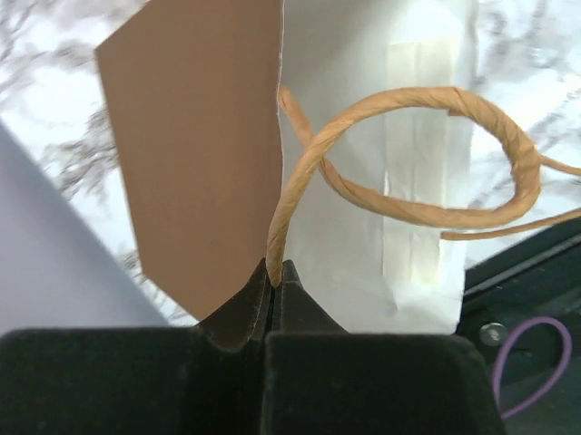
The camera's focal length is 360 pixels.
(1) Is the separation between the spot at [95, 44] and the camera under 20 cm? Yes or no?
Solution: No
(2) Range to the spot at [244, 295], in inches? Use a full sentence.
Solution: The z-distance from the camera to the spot at [244, 295] is 4 in.
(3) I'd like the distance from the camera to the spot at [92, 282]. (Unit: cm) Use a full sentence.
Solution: From the lens, the spot at [92, 282] is about 45 cm away.
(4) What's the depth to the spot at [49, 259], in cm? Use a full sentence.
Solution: The camera sees the spot at [49, 259] at a depth of 42 cm.
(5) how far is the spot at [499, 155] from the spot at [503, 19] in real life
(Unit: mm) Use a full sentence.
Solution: Going straight from the spot at [503, 19] to the spot at [499, 155] covers 126 mm.
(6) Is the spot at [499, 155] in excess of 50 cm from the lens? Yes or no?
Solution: No
